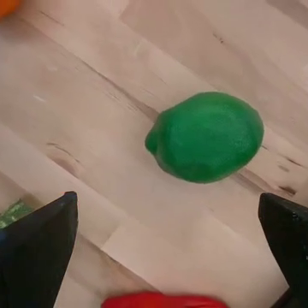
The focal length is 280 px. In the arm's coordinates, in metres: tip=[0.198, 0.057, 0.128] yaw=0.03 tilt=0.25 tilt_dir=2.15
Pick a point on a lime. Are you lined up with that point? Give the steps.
Lime: at (206, 138)
Spot straight below the gripper: (178, 164)
Error right in the image ≈ 0.020 m
Error up in the image ≈ 0.019 m
Image right, in the arm's axes = (cos(yaw), sin(yaw)) = (cos(0.03), sin(0.03)) = (1.000, 0.030)
Image up, in the arm's axes = (-sin(yaw), cos(yaw)) = (-0.030, 1.000)
Move = error right × image right + error up × image up = 0.020 × (1.000, 0.030) + 0.019 × (-0.030, 1.000) = (0.019, 0.020) m
Target = tip + move = (0.198, 0.057) + (0.019, 0.020) = (0.217, 0.077) m
Distance to move = √(0.019² + 0.020²) = 0.028 m
Lined up (within 0.02 m)? 0.028 ≥ 0.02, so no
